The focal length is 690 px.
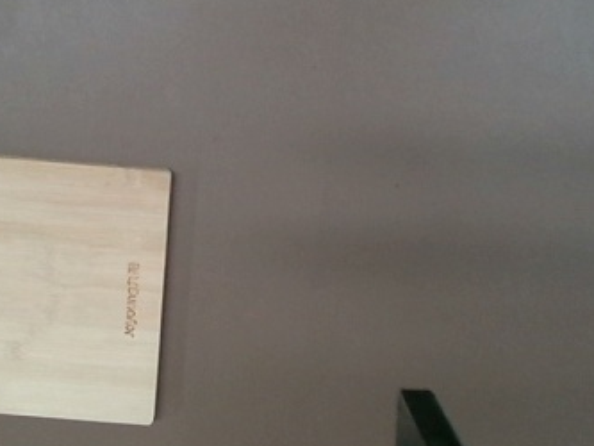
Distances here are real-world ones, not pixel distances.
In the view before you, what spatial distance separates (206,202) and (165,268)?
0.071 metres

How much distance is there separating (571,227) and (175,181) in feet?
1.188

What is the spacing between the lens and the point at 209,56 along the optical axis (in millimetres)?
582

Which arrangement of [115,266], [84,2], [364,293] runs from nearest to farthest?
[84,2] < [115,266] < [364,293]

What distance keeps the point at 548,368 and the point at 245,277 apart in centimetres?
30.1

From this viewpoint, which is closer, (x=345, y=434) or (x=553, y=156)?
(x=553, y=156)

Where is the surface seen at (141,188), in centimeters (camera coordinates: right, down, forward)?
(-13.5, -3.0, 59.0)

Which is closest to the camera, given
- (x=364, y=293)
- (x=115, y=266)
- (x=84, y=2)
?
(x=84, y=2)

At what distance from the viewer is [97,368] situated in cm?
62.6

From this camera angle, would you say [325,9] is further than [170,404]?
No

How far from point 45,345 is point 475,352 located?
396mm

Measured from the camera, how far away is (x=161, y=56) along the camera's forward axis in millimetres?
577

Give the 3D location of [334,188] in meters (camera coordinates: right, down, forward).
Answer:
(0.032, -0.032, 0.621)

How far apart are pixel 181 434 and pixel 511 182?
38.3cm

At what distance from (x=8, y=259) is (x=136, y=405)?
0.582 feet

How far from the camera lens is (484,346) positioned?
673mm

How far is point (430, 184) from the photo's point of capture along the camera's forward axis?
2.067ft

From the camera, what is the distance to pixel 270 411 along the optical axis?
0.666m

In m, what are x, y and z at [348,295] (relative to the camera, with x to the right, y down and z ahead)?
(0.046, 0.065, 0.647)

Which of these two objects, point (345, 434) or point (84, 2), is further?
point (345, 434)

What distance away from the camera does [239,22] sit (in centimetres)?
57.8

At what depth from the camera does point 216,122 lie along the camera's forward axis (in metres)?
0.596

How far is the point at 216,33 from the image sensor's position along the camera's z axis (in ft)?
1.896
